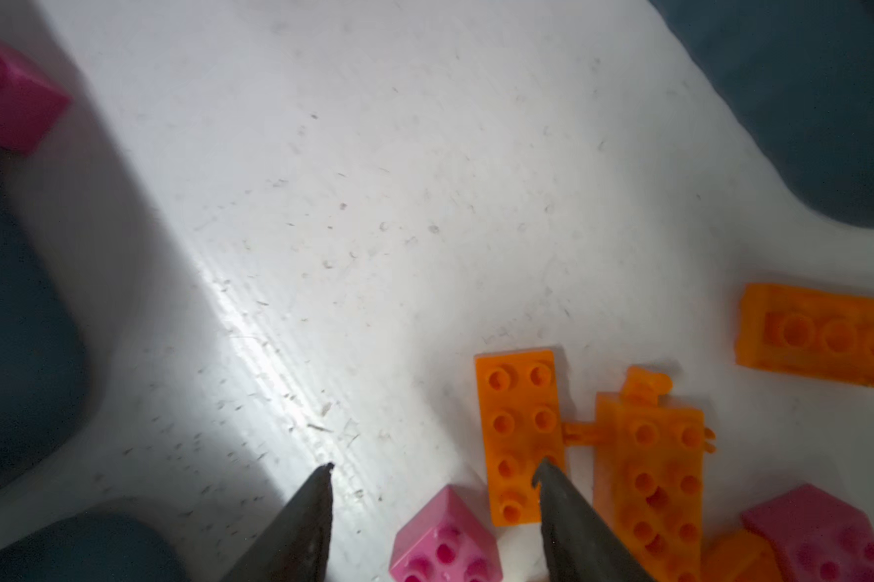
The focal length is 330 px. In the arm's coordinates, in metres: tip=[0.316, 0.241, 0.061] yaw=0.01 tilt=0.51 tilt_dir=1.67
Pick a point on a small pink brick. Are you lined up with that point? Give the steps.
Small pink brick: pixel (445, 545)
Going straight down, the gripper lands at: (440, 421)
Error right in the image ≈ 0.003 m
Error up in the image ≈ -0.037 m
Image right, in the arm's axes = (cos(yaw), sin(yaw)) = (cos(0.01), sin(0.01)) = (1.000, 0.010)
Image up, in the arm's axes = (-sin(yaw), cos(yaw)) = (-0.010, 1.000)
Move = error right × image right + error up × image up = 0.003 × (1.000, 0.010) + (-0.037) × (-0.010, 1.000) = (0.003, -0.037) m
Goal = tip + move = (0.316, 0.241) + (0.003, -0.037) = (0.319, 0.204) m
Distance to move = √(0.003² + (-0.037)²) = 0.037 m
Lined up (within 0.02 m)? 0.037 ≥ 0.02, so no
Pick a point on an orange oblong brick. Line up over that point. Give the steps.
Orange oblong brick: pixel (522, 436)
Going straight down, the gripper lands at: (440, 421)
Error right in the image ≈ 0.033 m
Error up in the image ≈ -0.002 m
Image right, in the arm's axes = (cos(yaw), sin(yaw)) = (cos(0.01), sin(0.01)) = (1.000, 0.010)
Image up, in the arm's axes = (-sin(yaw), cos(yaw)) = (-0.010, 1.000)
Move = error right × image right + error up × image up = 0.033 × (1.000, 0.010) + (-0.002) × (-0.010, 1.000) = (0.033, -0.002) m
Goal = tip + move = (0.316, 0.241) + (0.033, -0.002) = (0.349, 0.239) m
Distance to move = √(0.033² + (-0.002)²) = 0.033 m
Lined up before the move (within 0.02 m)? 0.033 ≥ 0.02, so no
